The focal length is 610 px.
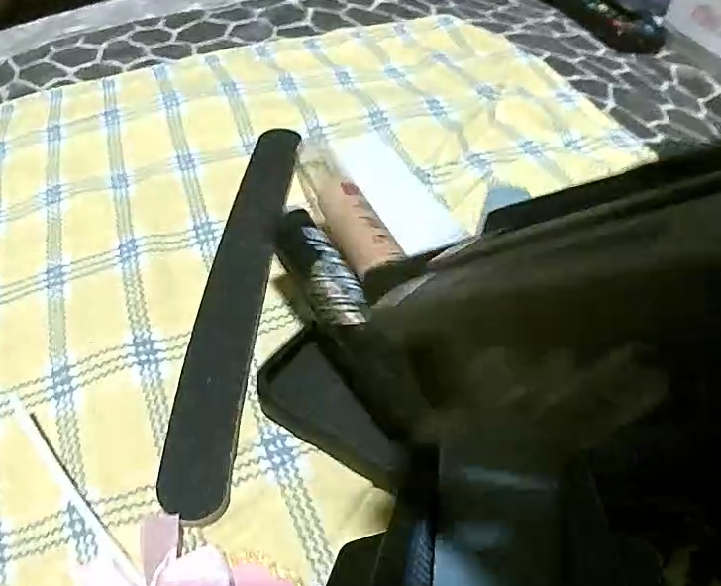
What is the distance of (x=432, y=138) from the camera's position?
0.263 metres

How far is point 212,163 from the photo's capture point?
24.4 cm

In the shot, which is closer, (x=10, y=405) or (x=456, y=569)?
(x=456, y=569)

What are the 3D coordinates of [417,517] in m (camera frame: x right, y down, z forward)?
(0.009, 0.038, 0.099)

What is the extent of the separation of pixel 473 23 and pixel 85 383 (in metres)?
0.326

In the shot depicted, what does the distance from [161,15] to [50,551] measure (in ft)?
1.101

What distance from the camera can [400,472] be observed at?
0.488ft

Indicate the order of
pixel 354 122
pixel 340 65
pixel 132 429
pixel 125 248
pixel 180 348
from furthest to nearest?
1. pixel 340 65
2. pixel 354 122
3. pixel 125 248
4. pixel 180 348
5. pixel 132 429

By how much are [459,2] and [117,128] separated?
261 millimetres

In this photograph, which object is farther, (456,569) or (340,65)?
(340,65)

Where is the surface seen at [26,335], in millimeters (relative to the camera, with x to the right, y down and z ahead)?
(-113, 12, 181)

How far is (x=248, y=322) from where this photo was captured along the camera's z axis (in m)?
0.186

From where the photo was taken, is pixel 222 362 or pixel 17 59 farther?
pixel 17 59

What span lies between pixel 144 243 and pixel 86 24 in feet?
0.795

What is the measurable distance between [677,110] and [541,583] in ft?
1.045

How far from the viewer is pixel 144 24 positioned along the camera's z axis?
0.350 metres

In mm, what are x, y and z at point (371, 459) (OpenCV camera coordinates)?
(2, 42, 152)

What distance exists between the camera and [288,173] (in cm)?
23.8

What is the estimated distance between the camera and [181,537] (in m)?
0.140

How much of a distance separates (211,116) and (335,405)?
0.543ft

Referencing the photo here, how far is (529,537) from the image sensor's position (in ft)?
0.320

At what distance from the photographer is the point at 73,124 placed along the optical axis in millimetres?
264

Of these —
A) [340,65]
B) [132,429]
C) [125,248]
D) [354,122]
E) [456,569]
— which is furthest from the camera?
[340,65]
